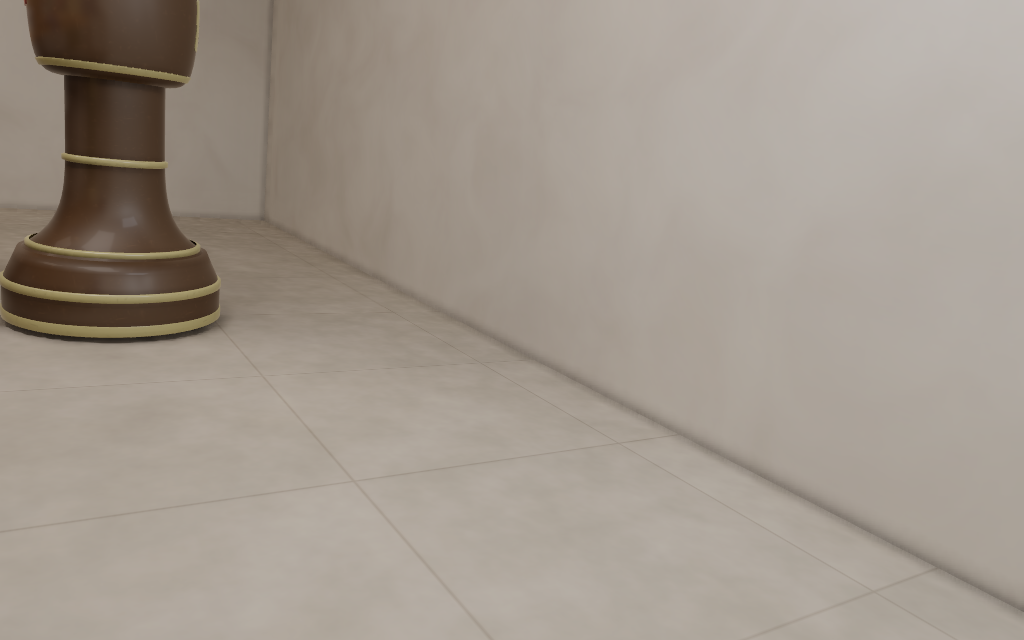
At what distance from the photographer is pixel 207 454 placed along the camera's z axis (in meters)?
1.34

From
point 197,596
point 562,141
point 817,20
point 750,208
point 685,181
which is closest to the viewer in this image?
point 197,596

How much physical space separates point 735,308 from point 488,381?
672 mm

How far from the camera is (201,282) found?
2079 mm

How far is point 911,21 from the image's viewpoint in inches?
49.69

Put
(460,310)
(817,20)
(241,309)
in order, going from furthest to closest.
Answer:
(460,310) → (241,309) → (817,20)

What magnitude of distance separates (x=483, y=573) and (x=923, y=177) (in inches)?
37.40

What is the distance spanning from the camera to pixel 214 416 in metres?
1.52

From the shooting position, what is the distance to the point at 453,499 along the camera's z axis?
1284 millimetres

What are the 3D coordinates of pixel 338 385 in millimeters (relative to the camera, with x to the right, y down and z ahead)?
(-410, 155, 1791)

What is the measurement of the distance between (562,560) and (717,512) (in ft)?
1.21

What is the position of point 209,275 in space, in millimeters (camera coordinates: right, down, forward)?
(-851, -125, 2133)

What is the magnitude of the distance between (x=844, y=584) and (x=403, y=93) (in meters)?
2.37

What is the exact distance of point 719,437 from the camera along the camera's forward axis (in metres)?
1.63

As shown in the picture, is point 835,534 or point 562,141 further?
point 562,141

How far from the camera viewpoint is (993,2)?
1.16 m

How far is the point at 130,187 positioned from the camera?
1.98 metres

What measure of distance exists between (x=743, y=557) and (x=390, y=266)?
2.13 metres

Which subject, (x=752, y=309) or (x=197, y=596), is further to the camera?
(x=752, y=309)

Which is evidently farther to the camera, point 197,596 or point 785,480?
point 785,480

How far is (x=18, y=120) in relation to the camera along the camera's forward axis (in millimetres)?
3864

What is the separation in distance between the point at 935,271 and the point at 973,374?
0.17 metres

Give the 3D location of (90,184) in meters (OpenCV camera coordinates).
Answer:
(-1.082, -0.348, 1.946)
